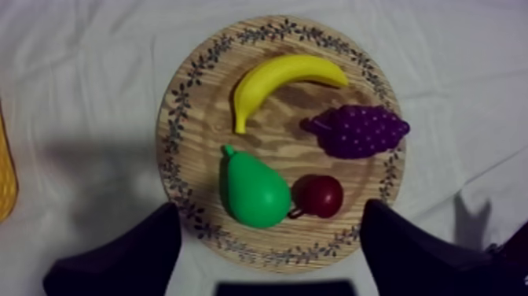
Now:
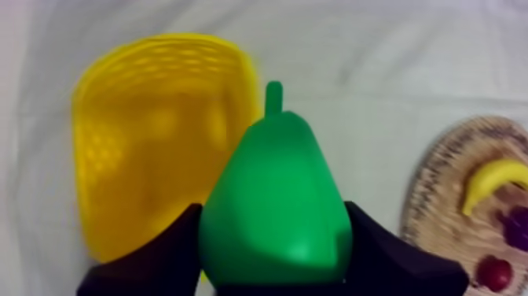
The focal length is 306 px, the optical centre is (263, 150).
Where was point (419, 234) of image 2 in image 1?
[182, 168]
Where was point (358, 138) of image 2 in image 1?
[91, 88]
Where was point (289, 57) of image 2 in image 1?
[29, 39]
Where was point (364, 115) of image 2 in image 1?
[95, 64]
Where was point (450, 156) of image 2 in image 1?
[199, 73]
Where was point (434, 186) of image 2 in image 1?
[185, 110]
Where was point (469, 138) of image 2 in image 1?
[223, 47]
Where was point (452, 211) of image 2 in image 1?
[224, 134]
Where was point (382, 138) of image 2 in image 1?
[115, 79]
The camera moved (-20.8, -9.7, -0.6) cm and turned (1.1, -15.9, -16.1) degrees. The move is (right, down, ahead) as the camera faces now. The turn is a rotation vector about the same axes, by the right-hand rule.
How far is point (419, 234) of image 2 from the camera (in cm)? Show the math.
Match in image 1: (182, 168)
Lens distortion: too large to triangulate
Depth: about 35.4 cm
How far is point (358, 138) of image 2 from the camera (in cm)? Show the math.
Match in image 1: (91, 88)
Lens distortion: too large to triangulate
Depth: about 37.4 cm
